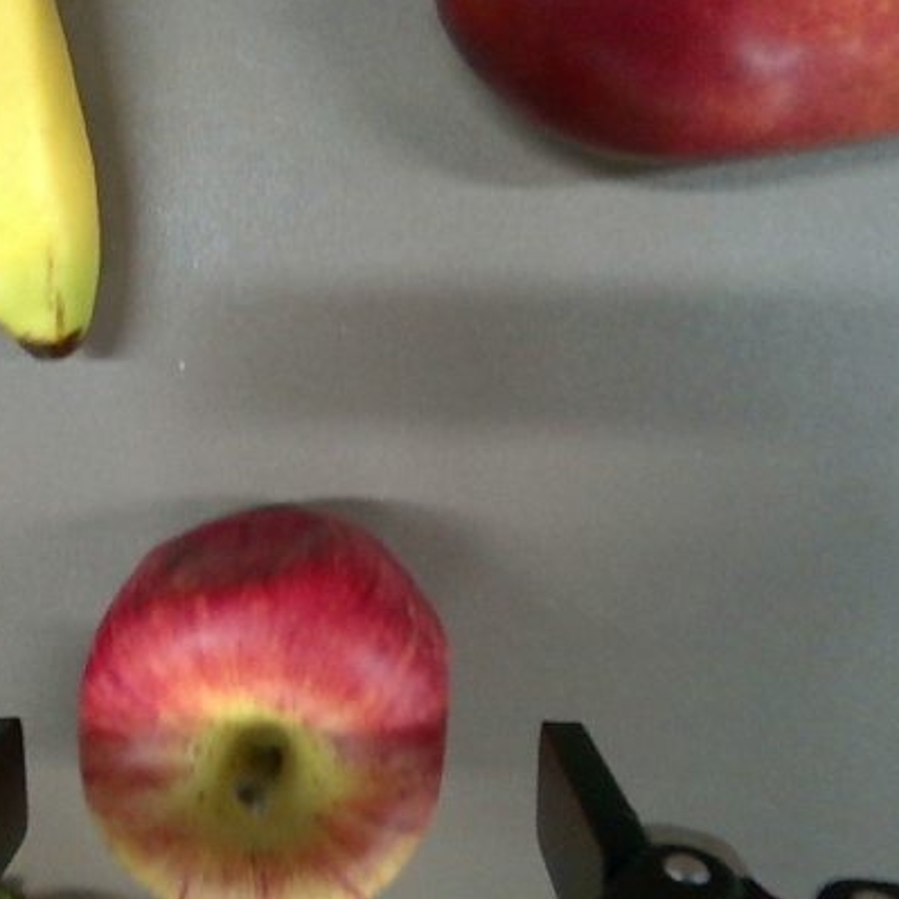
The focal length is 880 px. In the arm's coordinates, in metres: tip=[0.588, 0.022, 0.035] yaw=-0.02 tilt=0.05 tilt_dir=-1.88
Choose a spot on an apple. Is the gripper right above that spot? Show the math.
Apple: pixel (262, 713)
Where the gripper would land: (281, 770)
Error right in the image ~ 0.000 m
Error up in the image ~ 0.021 m
Image right, in the arm's axes = (cos(yaw), sin(yaw)) = (cos(-0.02), sin(-0.02)) = (1.000, -0.020)
Image up, in the arm's axes = (-sin(yaw), cos(yaw)) = (0.020, 1.000)
Move = error right * image right + error up * image up = 0.000 * (1.000, -0.020) + 0.021 * (0.020, 1.000) = (0.000, 0.021) m
Goal = tip + move = (0.588, 0.022) + (0.000, 0.021) = (0.588, 0.043) m
Length of the move = sqrt(0.000**2 + 0.021**2) = 0.021 m
Lined up (within 0.02 m)? 0.021 >= 0.02, so no
